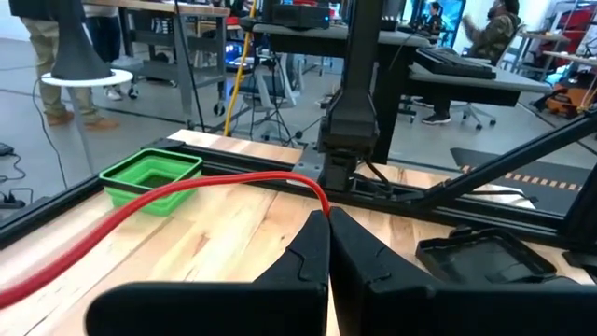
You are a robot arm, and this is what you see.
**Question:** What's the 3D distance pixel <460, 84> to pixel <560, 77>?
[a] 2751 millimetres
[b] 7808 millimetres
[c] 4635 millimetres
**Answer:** c

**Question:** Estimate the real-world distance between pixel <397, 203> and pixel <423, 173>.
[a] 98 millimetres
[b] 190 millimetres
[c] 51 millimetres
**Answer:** b

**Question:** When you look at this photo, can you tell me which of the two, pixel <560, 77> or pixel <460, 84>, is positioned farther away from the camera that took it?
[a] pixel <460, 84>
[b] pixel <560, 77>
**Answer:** b

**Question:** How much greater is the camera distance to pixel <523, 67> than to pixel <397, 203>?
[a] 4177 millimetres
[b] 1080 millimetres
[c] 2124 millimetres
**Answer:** a

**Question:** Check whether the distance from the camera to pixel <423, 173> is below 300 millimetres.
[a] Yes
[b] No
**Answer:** b

